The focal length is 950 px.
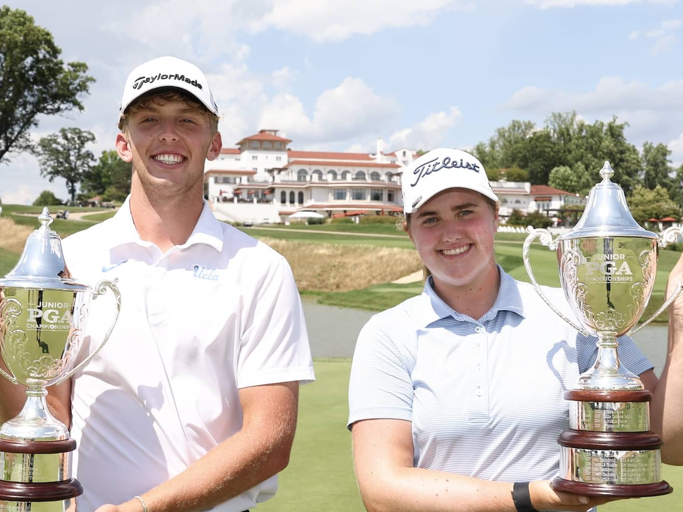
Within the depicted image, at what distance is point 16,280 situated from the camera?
6.76 feet

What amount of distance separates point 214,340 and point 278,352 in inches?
6.3

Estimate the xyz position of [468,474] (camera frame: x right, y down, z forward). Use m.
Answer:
(0.29, 0.49, 2.12)

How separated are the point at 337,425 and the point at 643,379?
5.44 m

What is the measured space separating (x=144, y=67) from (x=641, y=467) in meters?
1.53

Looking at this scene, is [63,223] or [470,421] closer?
[470,421]

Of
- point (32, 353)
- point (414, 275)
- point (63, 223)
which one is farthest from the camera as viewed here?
point (63, 223)

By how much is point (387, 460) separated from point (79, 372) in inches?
29.2

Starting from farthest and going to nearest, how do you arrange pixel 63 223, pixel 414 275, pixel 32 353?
pixel 63 223 > pixel 414 275 > pixel 32 353

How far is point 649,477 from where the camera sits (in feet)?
6.49

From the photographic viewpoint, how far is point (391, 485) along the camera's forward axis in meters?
2.06

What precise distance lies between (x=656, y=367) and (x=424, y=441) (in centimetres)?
1577

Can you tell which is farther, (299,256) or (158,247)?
(299,256)

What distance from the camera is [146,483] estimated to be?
7.37 feet

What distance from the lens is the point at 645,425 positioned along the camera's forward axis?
2.03 m

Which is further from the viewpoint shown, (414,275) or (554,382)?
(414,275)

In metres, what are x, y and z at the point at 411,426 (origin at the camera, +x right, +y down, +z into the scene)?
(0.16, 0.39, 2.18)

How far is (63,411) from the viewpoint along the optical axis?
2.35 meters

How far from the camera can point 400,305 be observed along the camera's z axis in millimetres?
2430

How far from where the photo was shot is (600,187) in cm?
231

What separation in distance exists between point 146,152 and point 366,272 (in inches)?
1333

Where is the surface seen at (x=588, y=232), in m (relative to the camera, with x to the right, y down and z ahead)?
(0.56, -0.05, 2.19)

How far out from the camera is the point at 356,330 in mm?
21245
